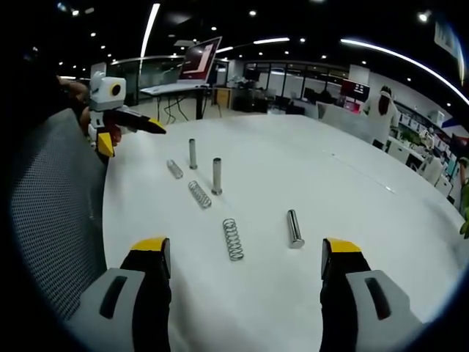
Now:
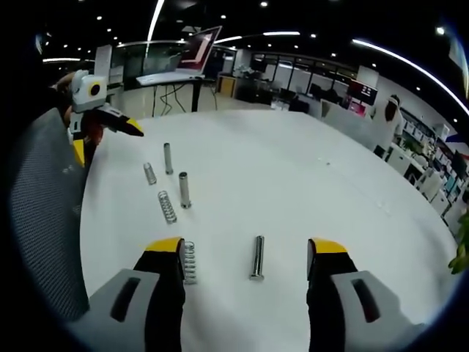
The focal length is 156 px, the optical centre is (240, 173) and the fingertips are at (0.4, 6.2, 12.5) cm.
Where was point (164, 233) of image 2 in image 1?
[199, 217]
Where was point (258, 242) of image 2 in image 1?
[291, 214]
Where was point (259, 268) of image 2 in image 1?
[298, 234]
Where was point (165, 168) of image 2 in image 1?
[190, 163]
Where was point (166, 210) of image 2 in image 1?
[199, 198]
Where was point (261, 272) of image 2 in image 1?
[301, 238]
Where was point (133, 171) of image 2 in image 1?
[155, 168]
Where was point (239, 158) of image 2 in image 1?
[254, 153]
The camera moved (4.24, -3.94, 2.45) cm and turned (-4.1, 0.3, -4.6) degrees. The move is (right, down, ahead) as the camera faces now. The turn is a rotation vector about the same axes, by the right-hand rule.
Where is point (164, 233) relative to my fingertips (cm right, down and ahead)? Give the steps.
In image 1: (199, 217)
Lens distortion: too large to triangulate
Estimated depth ≈ 17.5 cm
Right of the camera ≈ -9.9 cm
Down from the camera ≈ 7.9 cm
From the fingertips = (right, down, depth) - fingertips = (-9.9, 7.9, 17.5) - (0.4, 6.2, 12.5) = (-10.3, 1.7, 5.0) cm
Would closing now pinch that exact spot? no
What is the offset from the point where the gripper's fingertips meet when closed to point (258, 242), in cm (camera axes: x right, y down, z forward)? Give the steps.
In image 1: (291, 214)
Lens distortion: small
With the camera's turn undone = (291, 214) rotated by (4.1, -0.3, 4.6) degrees = (286, 206)
Disparity in y = 206 - 242 = -36 px
Pixels from centre = 206 - 173 = 33 px
Depth = (focal length * move down - pixels from centre * move ahead) / disparity = (156 * (-3.94) - 33 * 2.45) / (-36) = (-614.64 - 80.85) / (-36) = -695.49 / (-36) = 19.3 cm
Right of the camera ≈ 2.5 cm
Down from the camera ≈ 9.2 cm
From the fingertips = (right, down, depth) - fingertips = (2.5, 9.2, 19.3) - (0.4, 6.2, 12.5) = (2.1, 3.0, 6.8) cm
Would closing now pinch that exact spot? no
